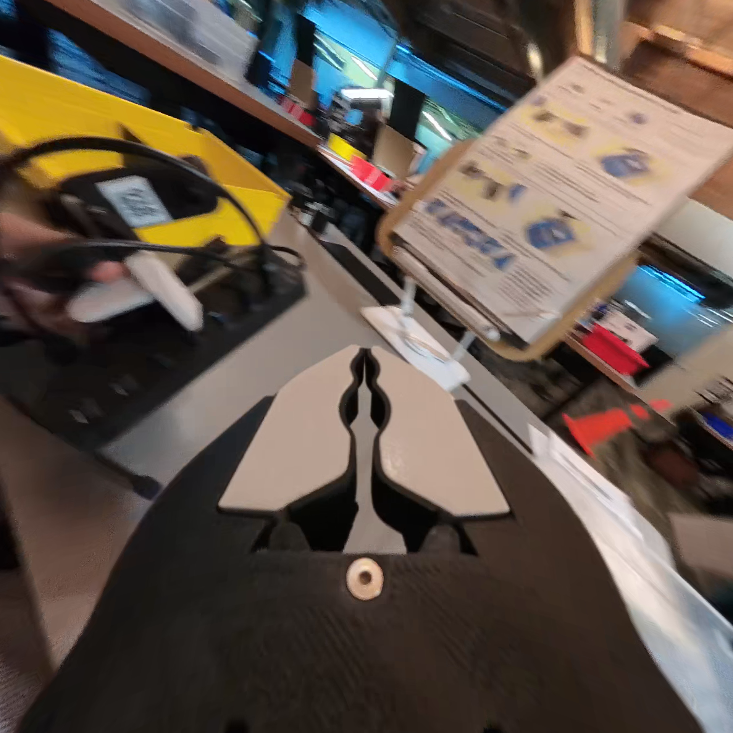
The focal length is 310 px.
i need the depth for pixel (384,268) 2.428 metres or so.
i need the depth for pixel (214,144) 0.550 metres or so.
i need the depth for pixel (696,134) 0.452 metres or so.
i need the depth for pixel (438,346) 0.676 metres or so.
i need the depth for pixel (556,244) 0.444 metres or so.
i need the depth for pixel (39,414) 0.165 metres or so.
